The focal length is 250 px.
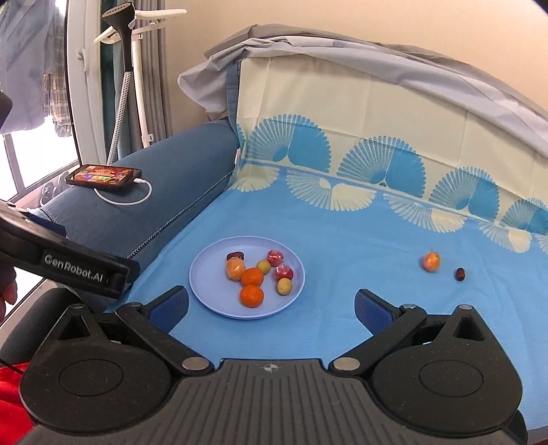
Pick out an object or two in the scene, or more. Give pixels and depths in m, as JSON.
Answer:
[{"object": "blue sofa cover", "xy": [343, 240], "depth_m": 0.557}, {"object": "stray orange fruit", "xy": [431, 261], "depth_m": 0.457}]

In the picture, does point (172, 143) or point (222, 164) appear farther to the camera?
point (222, 164)

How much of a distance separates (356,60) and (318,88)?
14.7 centimetres

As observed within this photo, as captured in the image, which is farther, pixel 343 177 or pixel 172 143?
pixel 343 177

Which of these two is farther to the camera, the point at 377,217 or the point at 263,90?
the point at 263,90

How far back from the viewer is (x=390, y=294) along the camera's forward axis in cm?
42.2

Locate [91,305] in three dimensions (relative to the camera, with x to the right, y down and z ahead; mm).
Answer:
(-292, 123, 325)

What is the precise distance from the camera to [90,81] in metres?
0.770

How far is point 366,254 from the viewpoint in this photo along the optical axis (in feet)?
1.687

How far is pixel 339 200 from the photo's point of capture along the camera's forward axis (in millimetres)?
694

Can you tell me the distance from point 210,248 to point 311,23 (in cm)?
82.3

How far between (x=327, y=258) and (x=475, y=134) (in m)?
0.608

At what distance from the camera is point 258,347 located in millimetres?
336

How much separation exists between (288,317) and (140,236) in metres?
0.304

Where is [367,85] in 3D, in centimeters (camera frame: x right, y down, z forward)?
(27.2, -41.3, 61.6)

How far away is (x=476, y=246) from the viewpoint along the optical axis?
522mm

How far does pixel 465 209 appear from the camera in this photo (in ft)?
2.116

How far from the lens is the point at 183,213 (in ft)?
1.857
